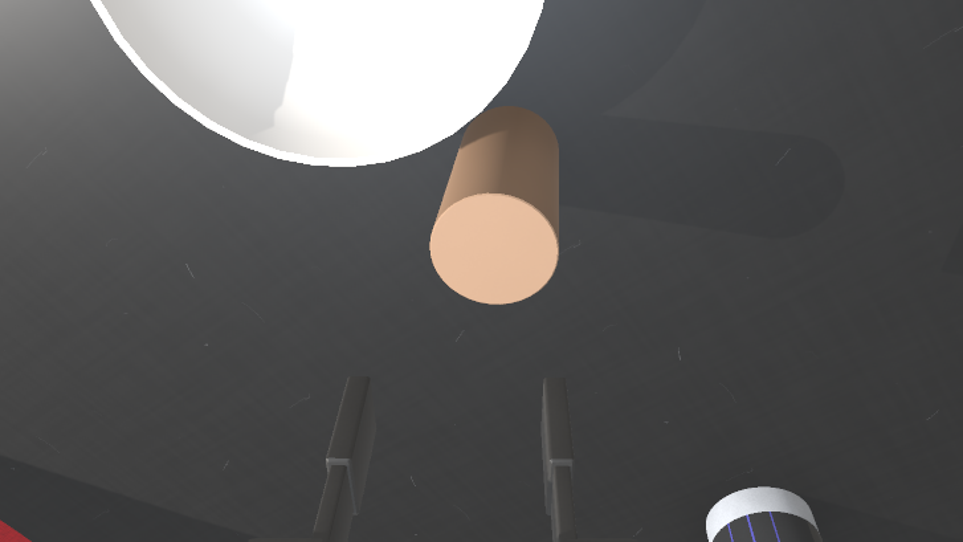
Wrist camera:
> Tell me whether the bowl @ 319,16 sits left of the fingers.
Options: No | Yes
Yes
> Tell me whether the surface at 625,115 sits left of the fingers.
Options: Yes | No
No
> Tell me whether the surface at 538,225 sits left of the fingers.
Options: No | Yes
No
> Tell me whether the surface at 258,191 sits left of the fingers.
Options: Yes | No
Yes
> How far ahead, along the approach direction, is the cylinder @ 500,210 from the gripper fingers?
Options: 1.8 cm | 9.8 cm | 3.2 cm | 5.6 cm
5.6 cm
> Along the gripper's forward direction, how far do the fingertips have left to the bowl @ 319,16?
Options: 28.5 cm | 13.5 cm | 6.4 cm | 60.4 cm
13.5 cm
